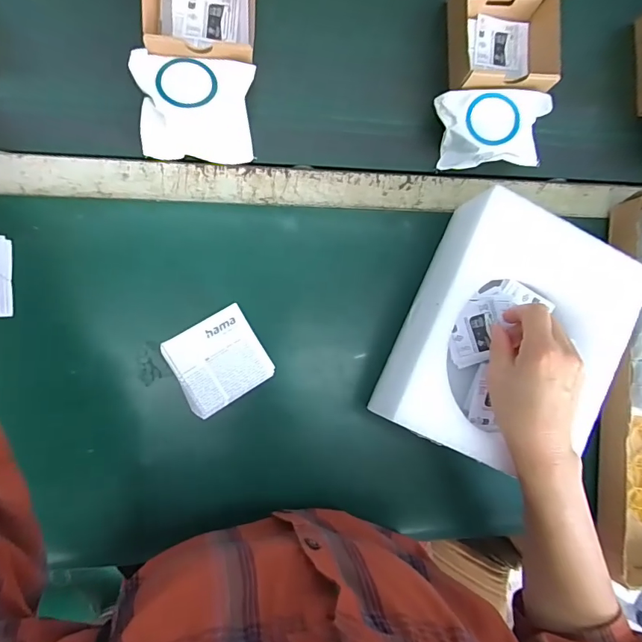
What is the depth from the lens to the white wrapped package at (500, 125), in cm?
45.0
